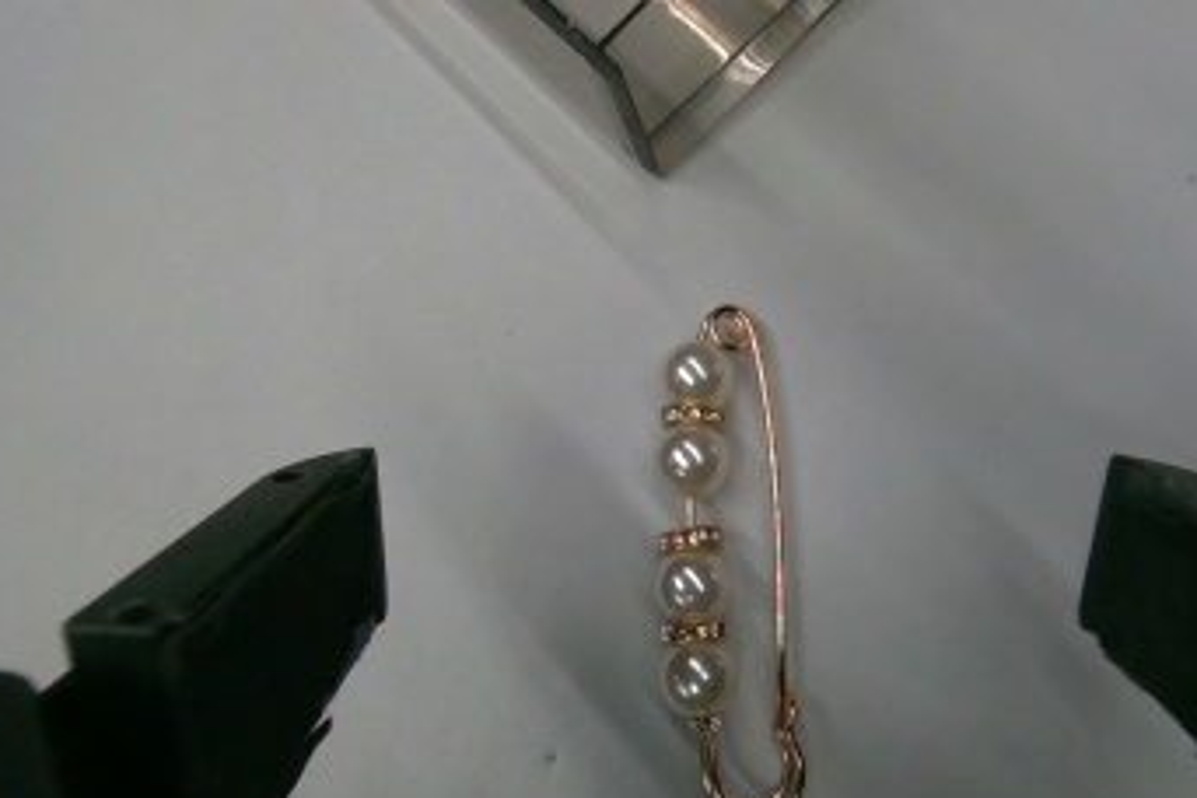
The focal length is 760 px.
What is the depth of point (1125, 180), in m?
0.120
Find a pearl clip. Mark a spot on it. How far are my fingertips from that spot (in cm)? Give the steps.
Where the fingertips would meet: at (713, 464), depth: about 11.2 cm
Pearl clip: at (698, 369), depth: about 12.1 cm
Ahead = object depth - fingertip depth = 12.1 - 11.2 = 0.9 cm
Right of the fingertips: about -0.2 cm
Down from the fingertips: about -1.4 cm
Distance = sqrt(ahead^2 + right^2 + down^2) = sqrt(0.9^2 + (-0.2)^2 + (-1.4)^2) = 1.7 cm
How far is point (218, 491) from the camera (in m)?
0.133
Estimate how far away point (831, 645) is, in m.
0.111
